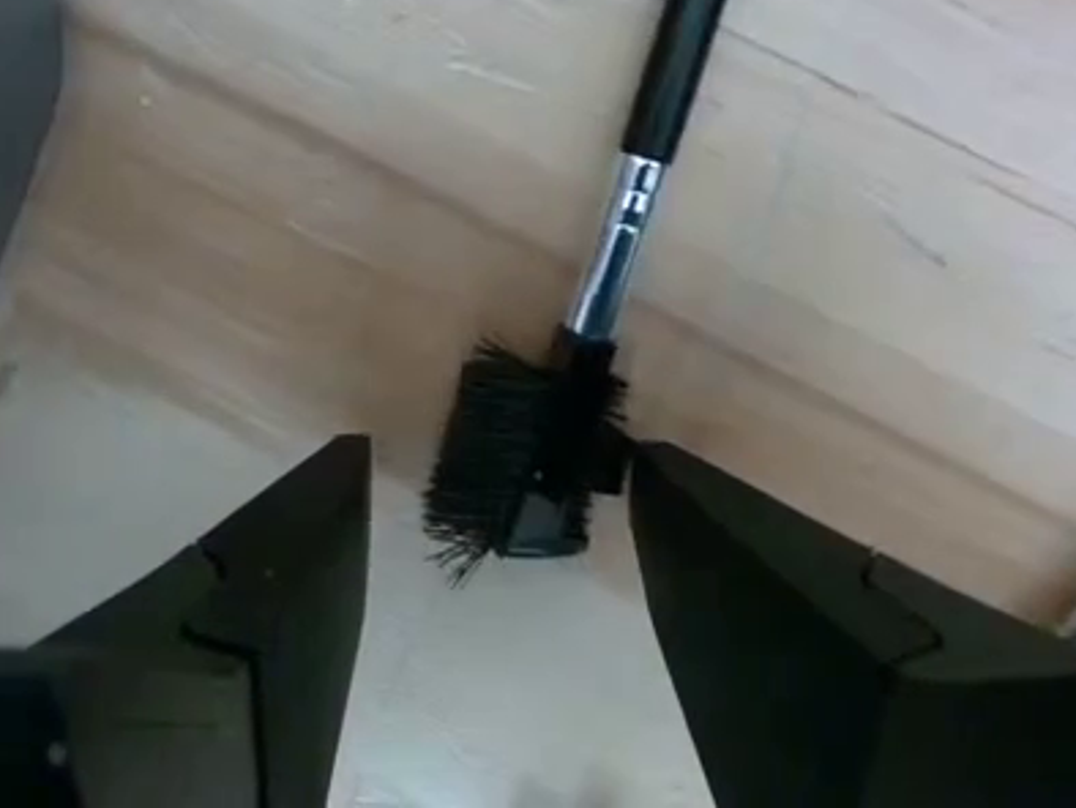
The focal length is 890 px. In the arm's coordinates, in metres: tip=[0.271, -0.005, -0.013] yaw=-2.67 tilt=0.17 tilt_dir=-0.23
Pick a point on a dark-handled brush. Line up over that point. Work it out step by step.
Dark-handled brush: at (599, 331)
Going straight down, the gripper lands at: (506, 472)
Error right in the image ≈ 0.010 m
Error up in the image ≈ 0.018 m
Image right, in the arm's axes = (cos(yaw), sin(yaw)) = (cos(-2.67), sin(-2.67)) = (-0.891, -0.454)
Image up, in the arm's axes = (-sin(yaw), cos(yaw)) = (0.454, -0.891)
Move = error right · image right + error up · image up = 0.010 · (-0.891, -0.454) + 0.018 · (0.454, -0.891) = (-0.001, -0.021) m
Goal = tip + move = (0.271, -0.005) + (-0.001, -0.021) = (0.270, -0.026) m
Length of the move = √((-0.001)² + (-0.021)²) = 0.021 m
Lined up before the move (within 0.02 m)? 0.021 ≥ 0.02, so no
